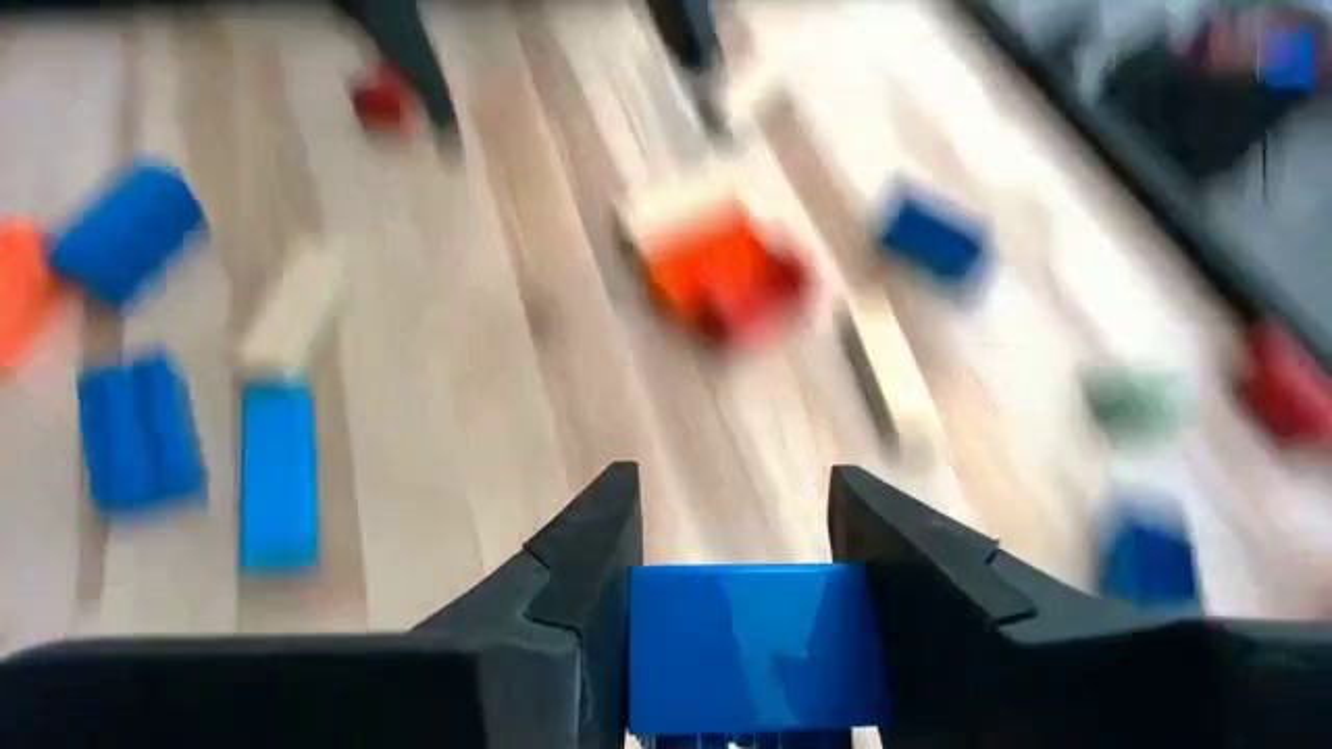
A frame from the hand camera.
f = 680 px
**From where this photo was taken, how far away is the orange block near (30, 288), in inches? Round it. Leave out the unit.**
11

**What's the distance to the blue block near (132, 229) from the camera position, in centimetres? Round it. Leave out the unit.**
30

